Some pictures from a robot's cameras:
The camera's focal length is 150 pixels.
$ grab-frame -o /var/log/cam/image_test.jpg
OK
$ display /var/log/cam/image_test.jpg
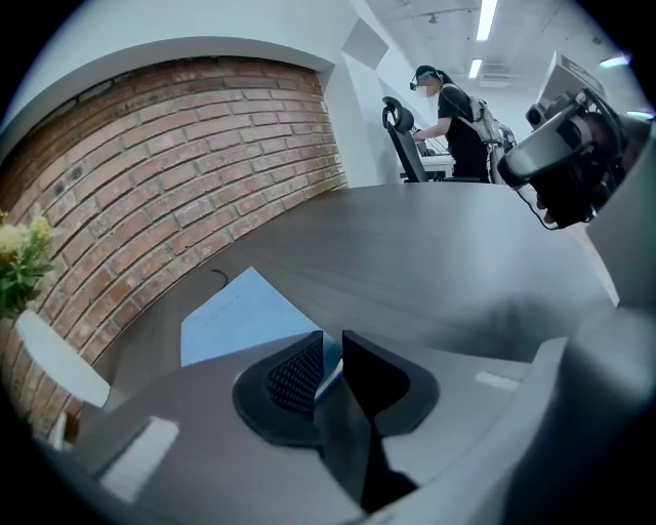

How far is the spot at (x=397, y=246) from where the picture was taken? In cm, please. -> Roughly 21.3 cm from the viewpoint.
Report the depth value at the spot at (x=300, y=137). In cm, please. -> Roughly 57.9 cm from the viewpoint.
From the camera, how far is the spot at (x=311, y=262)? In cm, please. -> 24.2 cm.
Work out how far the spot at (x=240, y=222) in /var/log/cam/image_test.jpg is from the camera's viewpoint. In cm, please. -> Its depth is about 47.5 cm.
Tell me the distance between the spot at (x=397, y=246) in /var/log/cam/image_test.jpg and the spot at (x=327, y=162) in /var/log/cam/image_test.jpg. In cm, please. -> About 72.4 cm apart.
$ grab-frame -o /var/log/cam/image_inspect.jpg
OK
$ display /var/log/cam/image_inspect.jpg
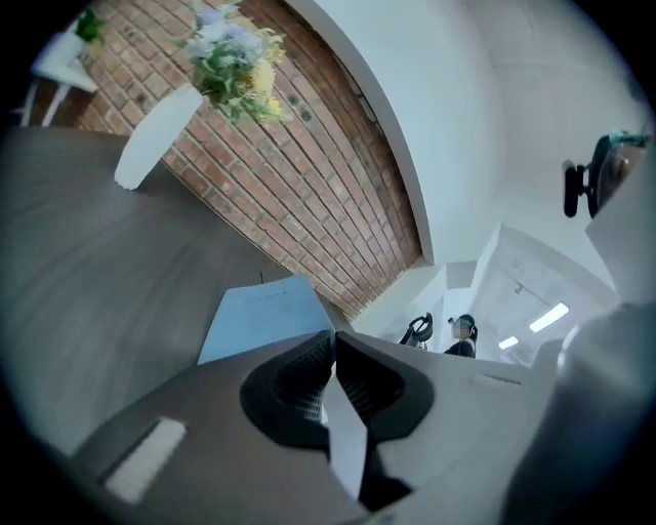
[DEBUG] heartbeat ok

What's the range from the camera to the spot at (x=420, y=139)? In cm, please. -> Maybe 45.6 cm.
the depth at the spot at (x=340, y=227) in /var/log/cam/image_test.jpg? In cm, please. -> 32.2 cm from the camera.
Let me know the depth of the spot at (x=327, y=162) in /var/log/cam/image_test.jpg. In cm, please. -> Somewhere near 73.0 cm.
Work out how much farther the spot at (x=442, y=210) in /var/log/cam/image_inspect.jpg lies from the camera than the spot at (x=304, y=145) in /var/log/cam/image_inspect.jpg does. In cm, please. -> The gap is 24.9 cm.
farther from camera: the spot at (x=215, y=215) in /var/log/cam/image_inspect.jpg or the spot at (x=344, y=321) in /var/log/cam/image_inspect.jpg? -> the spot at (x=344, y=321) in /var/log/cam/image_inspect.jpg
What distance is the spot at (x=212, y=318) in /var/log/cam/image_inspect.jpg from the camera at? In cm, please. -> I'd estimate 18.1 cm.
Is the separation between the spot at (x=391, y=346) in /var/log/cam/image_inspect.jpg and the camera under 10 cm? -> Yes.
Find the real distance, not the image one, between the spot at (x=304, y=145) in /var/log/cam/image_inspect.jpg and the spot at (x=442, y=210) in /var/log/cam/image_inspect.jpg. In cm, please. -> About 73.8 cm apart.
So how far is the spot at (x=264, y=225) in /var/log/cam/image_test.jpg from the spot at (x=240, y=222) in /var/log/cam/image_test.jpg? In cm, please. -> Around 8.5 cm, point to point.
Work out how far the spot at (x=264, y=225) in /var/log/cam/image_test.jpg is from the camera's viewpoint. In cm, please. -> The spot at (x=264, y=225) in /var/log/cam/image_test.jpg sits about 51.9 cm away.
